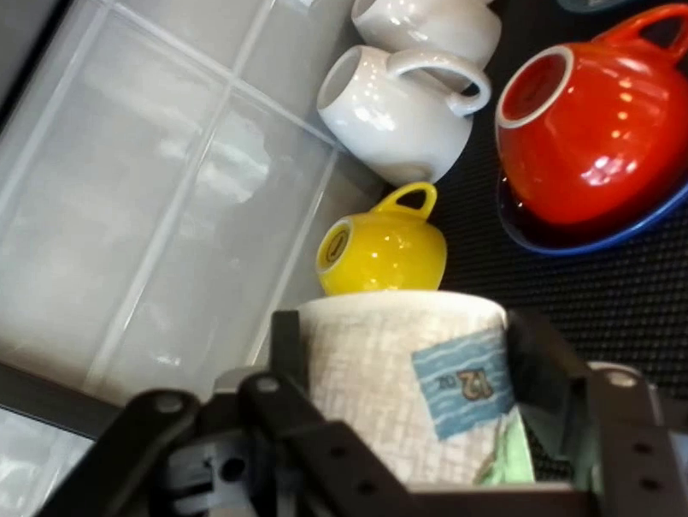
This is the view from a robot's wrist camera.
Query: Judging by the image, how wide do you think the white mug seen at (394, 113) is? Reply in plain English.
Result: I'd estimate 11.7 centimetres.
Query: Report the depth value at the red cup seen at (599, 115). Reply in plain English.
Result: I'd say 28.1 centimetres.
